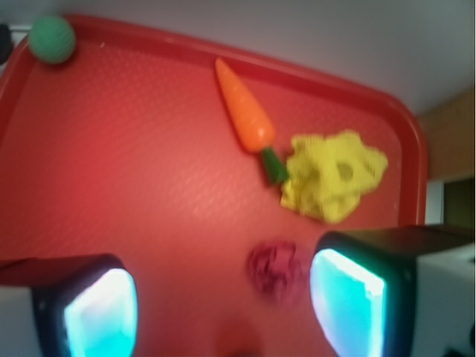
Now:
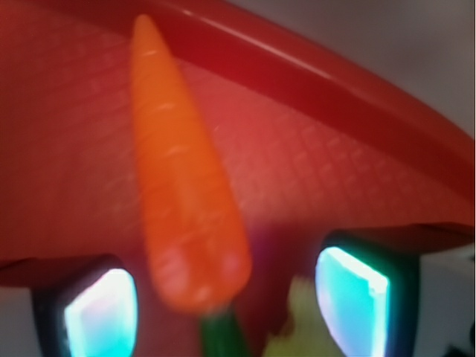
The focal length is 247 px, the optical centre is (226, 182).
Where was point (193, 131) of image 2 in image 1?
[247, 96]
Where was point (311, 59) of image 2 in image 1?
[282, 66]
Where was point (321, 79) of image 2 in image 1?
[287, 73]
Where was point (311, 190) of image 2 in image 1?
[292, 117]
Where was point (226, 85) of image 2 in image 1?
[251, 82]
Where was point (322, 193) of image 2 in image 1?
[297, 117]
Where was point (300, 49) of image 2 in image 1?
[277, 63]
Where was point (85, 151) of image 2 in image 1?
[203, 114]
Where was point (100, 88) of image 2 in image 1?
[203, 90]
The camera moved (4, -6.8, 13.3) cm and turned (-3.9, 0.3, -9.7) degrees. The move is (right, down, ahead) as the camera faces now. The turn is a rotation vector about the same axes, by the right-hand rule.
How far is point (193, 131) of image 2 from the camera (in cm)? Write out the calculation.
Same point in image 1: (247, 96)
Lens distortion: small
Corrected for the turn = (247, 96) rotated by (3.9, -0.3, 9.7) degrees = (262, 82)
Parallax in x = 262 − 193 = 69 px
Pixels from centre = 262 − 226 = 36 px
Depth = (focal length × move right − pixels from centre × move ahead) ÷ parallax = (247 × 4 − 36 × 13.3) ÷ 69 = (988 − 478.8) ÷ 69 = 509.2 ÷ 69 = 7.4 cm
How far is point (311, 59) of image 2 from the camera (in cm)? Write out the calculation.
Same point in image 1: (282, 66)
Lens distortion: small
Corrected for the turn = (282, 66) rotated by (3.9, -0.3, 9.7) degrees = (303, 57)
Parallax in x = 303 − 311 = -8 px, too small to triangulate
Depth by eye ≈ 8.5 cm
